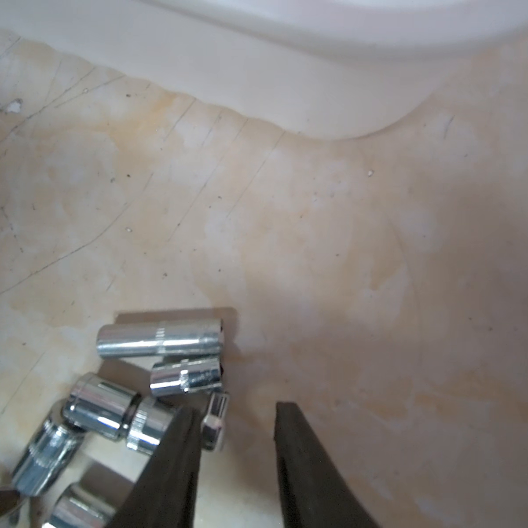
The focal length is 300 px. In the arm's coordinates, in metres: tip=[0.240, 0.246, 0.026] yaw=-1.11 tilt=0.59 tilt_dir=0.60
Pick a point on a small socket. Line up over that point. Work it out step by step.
Small socket: at (213, 420)
Spot straight below the gripper: (240, 406)
Error right in the image ≈ -0.009 m
Error up in the image ≈ -0.003 m
Image right, in the arm's axes = (cos(yaw), sin(yaw)) = (cos(-1.11), sin(-1.11)) = (0.445, -0.896)
Image up, in the arm's axes = (-sin(yaw), cos(yaw)) = (0.896, 0.445)
Move = error right × image right + error up × image up = -0.009 × (0.445, -0.896) + (-0.003) × (0.896, 0.445) = (-0.007, 0.007) m
Target = tip + move = (0.240, 0.246) + (-0.007, 0.007) = (0.233, 0.253) m
Length of the move = √((-0.007)² + 0.007²) = 0.010 m
Lined up already (within 0.02 m)? 0.010 < 0.02, so yes
